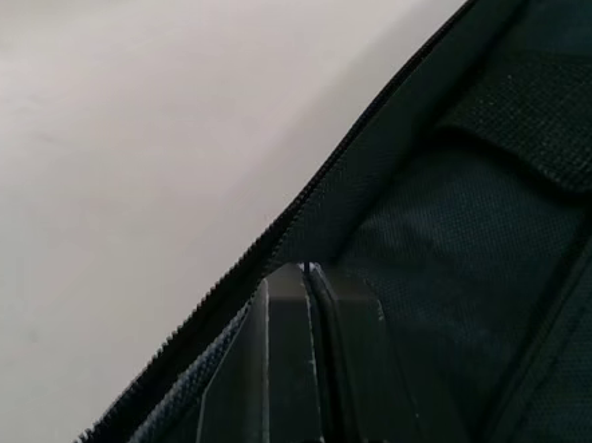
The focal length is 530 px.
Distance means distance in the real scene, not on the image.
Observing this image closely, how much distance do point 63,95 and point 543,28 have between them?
0.137 meters

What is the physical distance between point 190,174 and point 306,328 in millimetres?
81

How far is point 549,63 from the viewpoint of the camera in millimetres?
138

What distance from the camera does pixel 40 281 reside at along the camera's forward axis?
0.117 m

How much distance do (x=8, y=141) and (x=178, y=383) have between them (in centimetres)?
8.9

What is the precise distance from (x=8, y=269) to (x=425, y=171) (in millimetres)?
98

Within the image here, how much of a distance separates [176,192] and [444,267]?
70mm

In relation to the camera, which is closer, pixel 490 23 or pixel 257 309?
pixel 257 309

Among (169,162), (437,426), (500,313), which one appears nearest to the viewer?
(437,426)

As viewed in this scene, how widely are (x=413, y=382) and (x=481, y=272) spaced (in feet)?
0.149

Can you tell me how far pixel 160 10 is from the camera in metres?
0.172

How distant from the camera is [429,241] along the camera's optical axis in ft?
0.357

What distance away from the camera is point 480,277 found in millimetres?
104

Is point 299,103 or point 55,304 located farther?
point 299,103

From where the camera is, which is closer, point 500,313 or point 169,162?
point 500,313

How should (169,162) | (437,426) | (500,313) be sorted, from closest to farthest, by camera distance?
(437,426), (500,313), (169,162)

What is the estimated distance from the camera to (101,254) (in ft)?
0.405

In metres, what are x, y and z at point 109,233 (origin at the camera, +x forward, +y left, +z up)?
(0.127, 0.046, -0.003)

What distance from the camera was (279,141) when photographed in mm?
152

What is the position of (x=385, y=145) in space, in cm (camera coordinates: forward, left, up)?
(12.1, -2.0, 1.7)

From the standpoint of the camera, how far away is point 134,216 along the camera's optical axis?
131mm

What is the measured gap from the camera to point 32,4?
163 mm

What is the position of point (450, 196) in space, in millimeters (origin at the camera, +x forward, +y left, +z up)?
(116, -33, 5)
